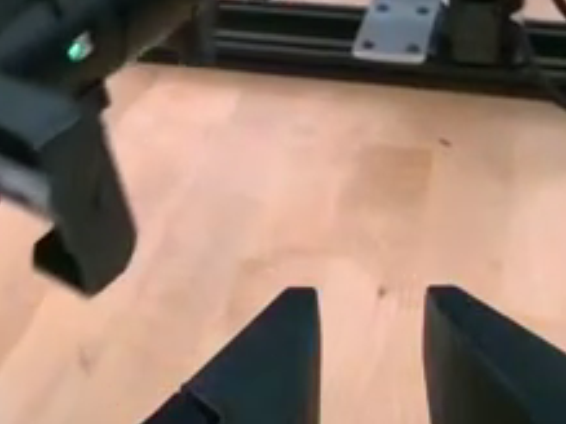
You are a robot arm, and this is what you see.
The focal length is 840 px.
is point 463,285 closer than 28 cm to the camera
No.
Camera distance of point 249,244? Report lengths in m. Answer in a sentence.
The depth of point 249,244 is 0.466 m.
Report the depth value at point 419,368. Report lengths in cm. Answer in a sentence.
Point 419,368 appears at a camera distance of 39.7 cm.
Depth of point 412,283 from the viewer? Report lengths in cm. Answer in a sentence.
In camera coordinates, point 412,283 has a depth of 43.7 cm.
